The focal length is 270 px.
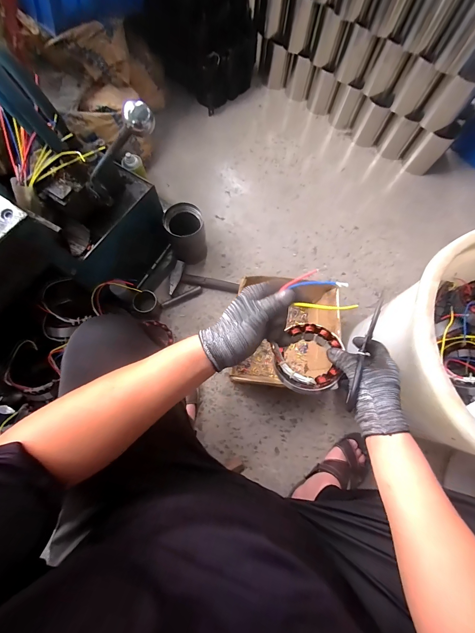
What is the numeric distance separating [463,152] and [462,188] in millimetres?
147

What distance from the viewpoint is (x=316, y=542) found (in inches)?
16.02

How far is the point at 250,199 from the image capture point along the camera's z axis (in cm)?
103.6

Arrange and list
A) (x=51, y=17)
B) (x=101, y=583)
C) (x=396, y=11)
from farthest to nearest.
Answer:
(x=396, y=11), (x=51, y=17), (x=101, y=583)

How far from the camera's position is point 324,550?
39.9 cm

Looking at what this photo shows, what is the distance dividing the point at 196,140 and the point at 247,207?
0.385 metres

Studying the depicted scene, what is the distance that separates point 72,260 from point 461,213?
1366mm

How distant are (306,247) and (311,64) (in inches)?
29.66

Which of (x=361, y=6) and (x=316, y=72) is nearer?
(x=361, y=6)

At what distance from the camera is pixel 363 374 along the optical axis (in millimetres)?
386

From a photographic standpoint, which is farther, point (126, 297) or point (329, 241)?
point (329, 241)

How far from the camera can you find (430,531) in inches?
11.70

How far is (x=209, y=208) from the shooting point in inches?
39.60

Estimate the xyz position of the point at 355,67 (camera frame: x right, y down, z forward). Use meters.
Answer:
(0.429, -0.902, 0.989)

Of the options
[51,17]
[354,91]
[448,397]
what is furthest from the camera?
[354,91]

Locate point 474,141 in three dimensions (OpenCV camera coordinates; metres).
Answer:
(0.928, -0.683, 1.067)

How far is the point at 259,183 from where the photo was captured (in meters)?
1.064

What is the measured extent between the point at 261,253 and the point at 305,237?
174 millimetres

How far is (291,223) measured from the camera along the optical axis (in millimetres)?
1023

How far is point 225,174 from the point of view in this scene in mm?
1060

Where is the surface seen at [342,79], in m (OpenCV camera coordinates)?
(0.402, -0.904, 1.041)

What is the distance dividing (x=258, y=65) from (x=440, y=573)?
1640 millimetres

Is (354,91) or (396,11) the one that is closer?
(396,11)
